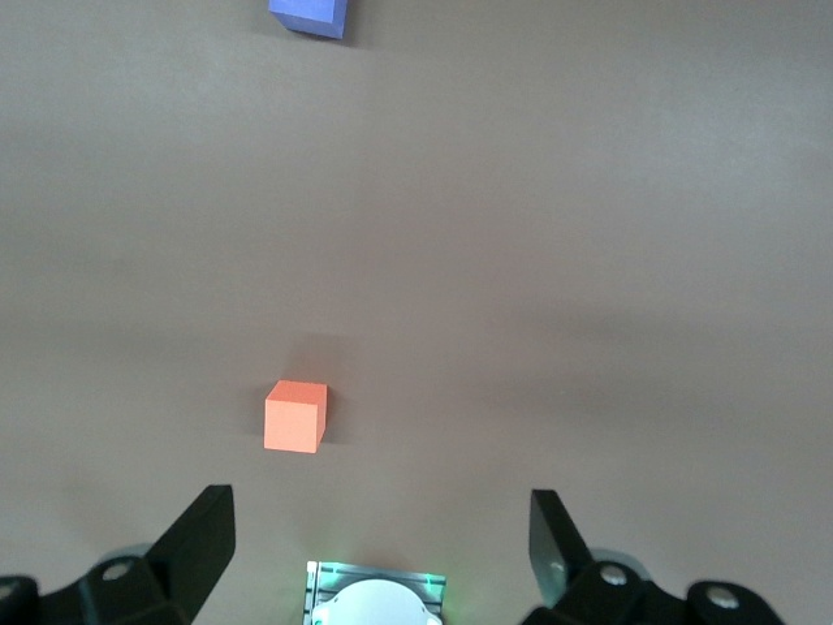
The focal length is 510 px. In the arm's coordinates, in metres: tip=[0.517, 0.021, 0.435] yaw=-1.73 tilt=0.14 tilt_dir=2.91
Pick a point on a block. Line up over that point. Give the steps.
Block: pixel (296, 404)
Where the gripper would land: (410, 269)
Offset right in the picture ≈ -0.130 m
Offset up in the picture ≈ -0.143 m
Picture right, in the arm's axes = (cos(yaw), sin(yaw)) = (cos(-1.73), sin(-1.73)) = (-0.159, -0.987)
Picture up, in the arm's axes = (-sin(yaw), cos(yaw)) = (0.987, -0.159)
Move = offset right × picture right + offset up × picture up = -0.130 × (-0.159, -0.987) + (-0.143) × (0.987, -0.159) = (-0.120, 0.151) m
Goal = tip + move = (0.517, 0.021) + (-0.120, 0.151) = (0.397, 0.172) m
Distance to move = √((-0.120)² + 0.151²) = 0.193 m
Lined up before moving (within 0.02 m)? 0.193 ≥ 0.02, so no
